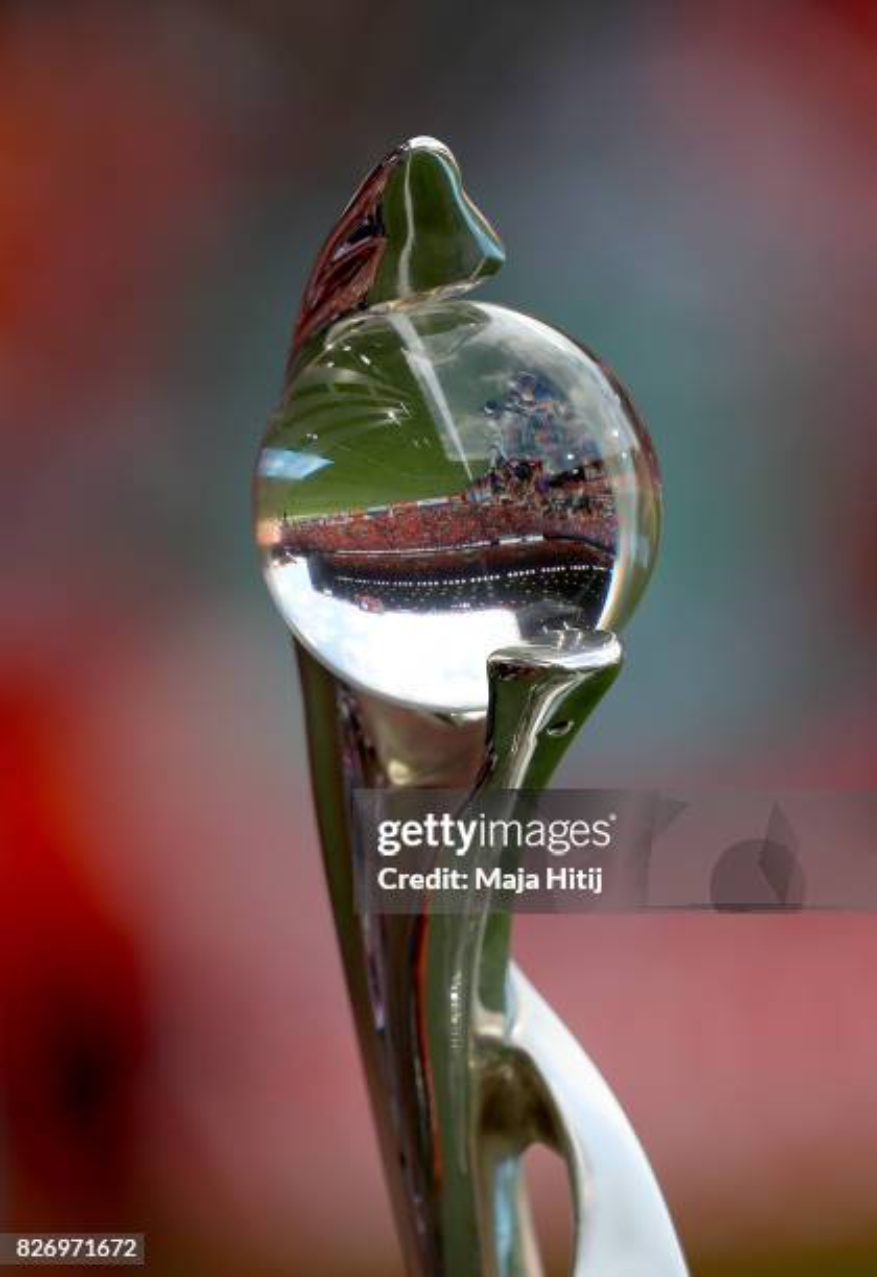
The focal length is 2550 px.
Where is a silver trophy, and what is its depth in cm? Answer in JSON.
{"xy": [456, 689], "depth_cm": 63.4}
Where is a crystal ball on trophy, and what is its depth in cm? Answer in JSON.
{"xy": [452, 497], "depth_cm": 61.0}
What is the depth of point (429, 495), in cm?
61.1
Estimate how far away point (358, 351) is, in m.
0.639
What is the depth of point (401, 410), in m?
0.615
